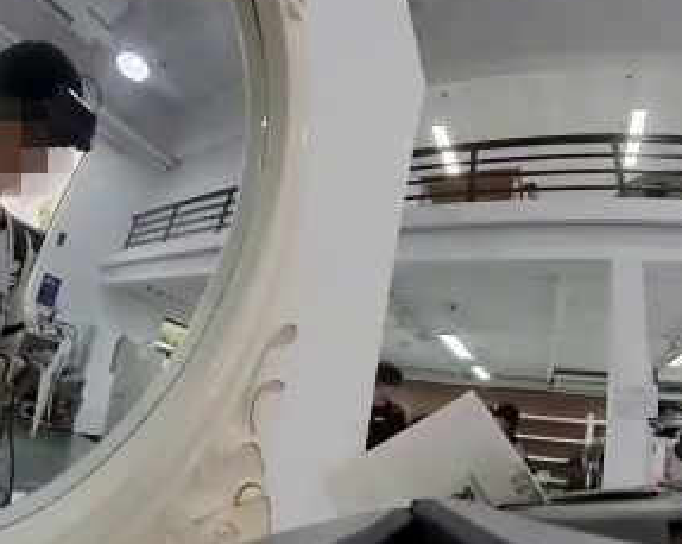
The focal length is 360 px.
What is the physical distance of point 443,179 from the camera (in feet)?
9.66

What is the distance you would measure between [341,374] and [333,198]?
26.8 cm

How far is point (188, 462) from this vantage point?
0.26 m

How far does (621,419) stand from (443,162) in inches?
95.98

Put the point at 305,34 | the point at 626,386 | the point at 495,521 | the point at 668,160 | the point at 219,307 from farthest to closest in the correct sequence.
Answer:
the point at 668,160, the point at 626,386, the point at 305,34, the point at 219,307, the point at 495,521

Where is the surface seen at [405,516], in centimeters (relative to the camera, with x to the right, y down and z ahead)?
(1.7, 7.1, 8.8)

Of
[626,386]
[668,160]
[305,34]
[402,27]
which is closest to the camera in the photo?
[305,34]

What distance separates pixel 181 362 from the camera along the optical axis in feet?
0.97

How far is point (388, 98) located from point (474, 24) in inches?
104.92

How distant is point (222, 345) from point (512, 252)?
2.38 metres

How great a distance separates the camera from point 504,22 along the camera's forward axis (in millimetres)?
2478

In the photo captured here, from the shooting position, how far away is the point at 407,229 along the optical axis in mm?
2732

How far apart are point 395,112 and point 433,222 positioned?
1.90 metres

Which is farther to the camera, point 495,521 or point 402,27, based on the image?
point 402,27

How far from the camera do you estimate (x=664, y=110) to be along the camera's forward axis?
7.766 feet

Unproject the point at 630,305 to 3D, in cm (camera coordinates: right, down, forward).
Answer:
(180.9, 14.5, 182.2)

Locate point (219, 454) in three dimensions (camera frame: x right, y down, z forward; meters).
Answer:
(-0.113, 0.159, 0.290)

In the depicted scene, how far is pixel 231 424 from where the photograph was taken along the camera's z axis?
309 mm

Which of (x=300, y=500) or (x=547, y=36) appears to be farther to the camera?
(x=547, y=36)

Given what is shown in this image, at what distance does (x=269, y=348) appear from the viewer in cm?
35.8

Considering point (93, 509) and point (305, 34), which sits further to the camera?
point (305, 34)

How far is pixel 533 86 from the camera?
2.87m

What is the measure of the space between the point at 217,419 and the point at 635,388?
2.29 metres
